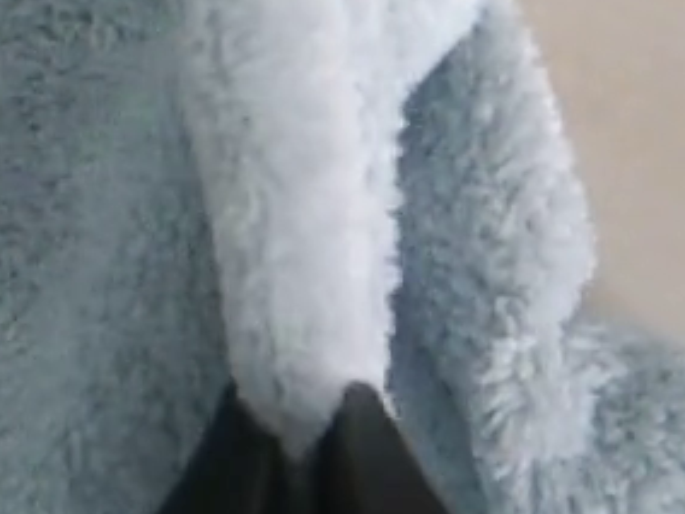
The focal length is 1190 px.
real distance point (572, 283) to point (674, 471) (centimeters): 2.9
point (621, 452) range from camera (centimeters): 16.6
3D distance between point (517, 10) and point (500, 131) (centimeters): 2.4
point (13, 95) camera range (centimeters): 16.5
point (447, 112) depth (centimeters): 16.2
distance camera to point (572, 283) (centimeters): 16.5
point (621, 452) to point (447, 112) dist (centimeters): 5.2
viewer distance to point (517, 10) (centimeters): 17.5
